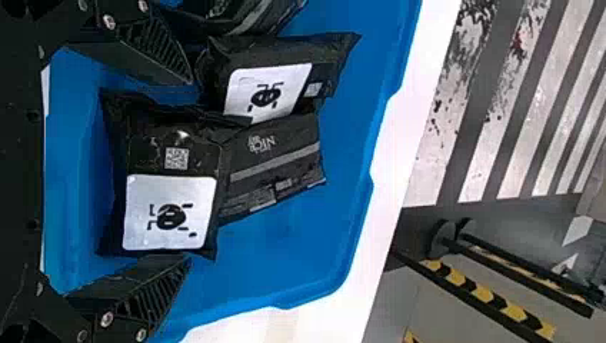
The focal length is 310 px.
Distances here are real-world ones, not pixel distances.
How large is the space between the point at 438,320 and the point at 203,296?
8.082ft

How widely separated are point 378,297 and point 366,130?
6.669 feet

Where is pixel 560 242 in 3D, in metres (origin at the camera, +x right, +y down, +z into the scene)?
(4.161, 1.165, 4.946)

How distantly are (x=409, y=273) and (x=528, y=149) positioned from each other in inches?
70.31

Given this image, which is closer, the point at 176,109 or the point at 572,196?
the point at 176,109

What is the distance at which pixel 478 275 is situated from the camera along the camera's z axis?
221.9cm

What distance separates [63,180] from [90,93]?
0.06m

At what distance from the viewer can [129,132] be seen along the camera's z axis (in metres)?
0.18

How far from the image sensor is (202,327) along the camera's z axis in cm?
31.8

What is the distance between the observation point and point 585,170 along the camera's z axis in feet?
14.84

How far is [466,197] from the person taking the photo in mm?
2399

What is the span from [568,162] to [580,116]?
1.943 feet

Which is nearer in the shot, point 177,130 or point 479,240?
point 177,130

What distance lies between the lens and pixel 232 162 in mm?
239

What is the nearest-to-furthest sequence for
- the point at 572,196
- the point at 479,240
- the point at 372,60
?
the point at 372,60 → the point at 479,240 → the point at 572,196

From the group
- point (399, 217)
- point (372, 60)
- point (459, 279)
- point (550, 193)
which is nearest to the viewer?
point (372, 60)

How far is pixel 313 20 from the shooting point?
0.995 ft

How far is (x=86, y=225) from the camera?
22.0 cm

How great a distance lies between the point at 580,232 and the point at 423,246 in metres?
5.66

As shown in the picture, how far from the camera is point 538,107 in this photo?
2.71 m

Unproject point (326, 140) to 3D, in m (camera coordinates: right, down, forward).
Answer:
(0.023, -0.030, 0.311)

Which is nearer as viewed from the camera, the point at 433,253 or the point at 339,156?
the point at 339,156

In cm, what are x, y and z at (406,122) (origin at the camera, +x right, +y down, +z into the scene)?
(13.8, -6.4, 41.3)
